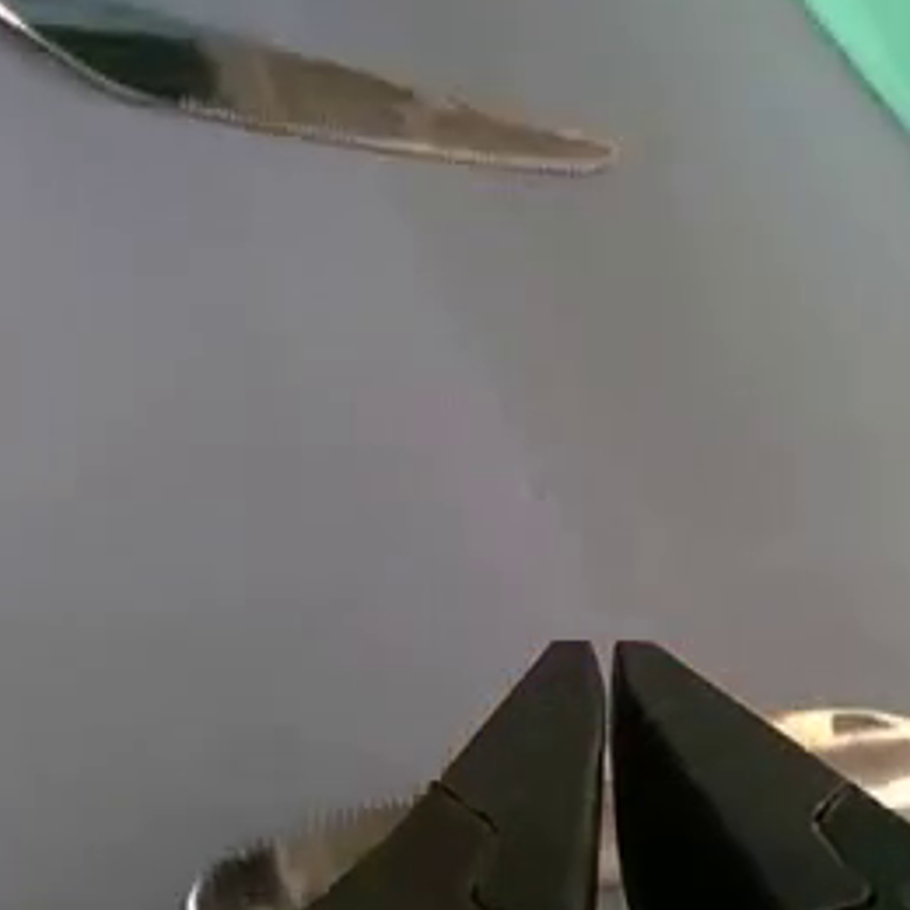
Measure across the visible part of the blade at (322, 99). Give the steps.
True size: about 10.2 cm
Opposite edges: (2, 20), (596, 168)
Size in the image = sqrt((596 - 2)^2 + (168 - 20)^2) = 612 px
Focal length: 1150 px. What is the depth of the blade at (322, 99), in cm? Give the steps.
Distance from the camera = focal length * true size / size in the image = 1150 * 10.2 / 612 = 19.2 cm
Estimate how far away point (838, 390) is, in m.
0.183
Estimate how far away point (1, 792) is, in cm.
12.2
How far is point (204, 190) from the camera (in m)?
0.179
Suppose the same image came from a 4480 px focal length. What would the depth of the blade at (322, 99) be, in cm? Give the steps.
Distance from the camera = focal length * true size / size in the image = 4480 * 10.2 / 612 = 74.7 cm
